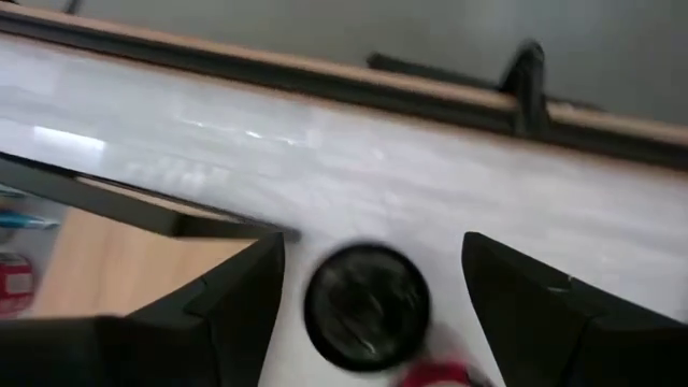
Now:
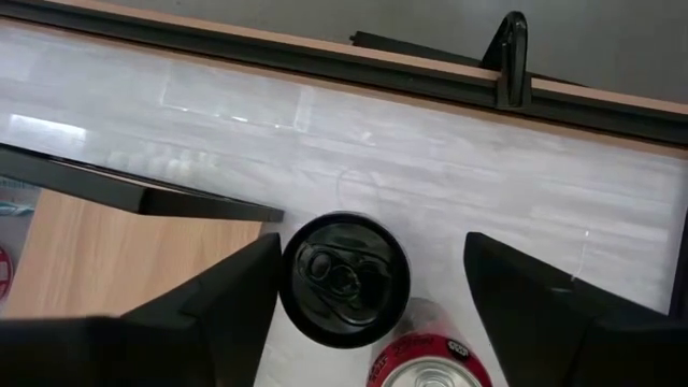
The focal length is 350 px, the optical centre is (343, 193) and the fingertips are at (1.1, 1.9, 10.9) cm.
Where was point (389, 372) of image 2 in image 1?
out of view
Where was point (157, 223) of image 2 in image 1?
[176, 240]
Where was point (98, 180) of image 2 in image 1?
[129, 202]
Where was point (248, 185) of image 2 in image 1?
[262, 202]
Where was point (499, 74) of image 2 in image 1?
[516, 102]
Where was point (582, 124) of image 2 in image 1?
[600, 151]
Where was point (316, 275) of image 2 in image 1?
[338, 300]
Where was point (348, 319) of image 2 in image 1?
[369, 346]
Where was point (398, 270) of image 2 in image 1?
[419, 298]
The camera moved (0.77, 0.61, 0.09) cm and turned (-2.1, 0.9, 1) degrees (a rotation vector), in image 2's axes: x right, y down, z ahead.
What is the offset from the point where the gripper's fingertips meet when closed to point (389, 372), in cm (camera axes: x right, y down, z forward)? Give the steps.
Same point in image 1: out of view, so can't triangulate
Estimated depth ~ 17.2 cm
Right of the camera = (x - centre x) * depth / focal length = (389 - 343) * 17.2 / 350 = 2.3 cm
Down from the camera = (y - centre y) * depth / focal length = (372 - 193) * 17.2 / 350 = 8.8 cm
Offset = (right, down, depth) - fingertips = (2.3, 8.8, 17.2) - (1.1, 1.9, 10.9) = (1.2, 6.9, 6.3) cm
Would the fingertips close on that exact spot? no
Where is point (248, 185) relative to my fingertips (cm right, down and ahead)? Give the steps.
Same point in image 1: (262, 202)
Lens distortion: small
With the camera's turn undone = (262, 202) rotated by (2.1, -0.9, -1) degrees = (256, 191)
Disparity in x = 256 - 248 = 8 px, too small to triangulate
Estimated depth ~ 32.1 cm
Right of the camera = (x - centre x) * depth / focal length = (248 - 343) * 32.1 / 350 = -8.7 cm
Down from the camera = (y - centre y) * depth / focal length = (185 - 193) * 32.1 / 350 = -0.7 cm
Offset = (right, down, depth) - fingertips = (-8.7, -0.7, 32.1) - (1.1, 1.9, 10.9) = (-9.8, -2.6, 21.2) cm
Would the fingertips close on that exact spot? no
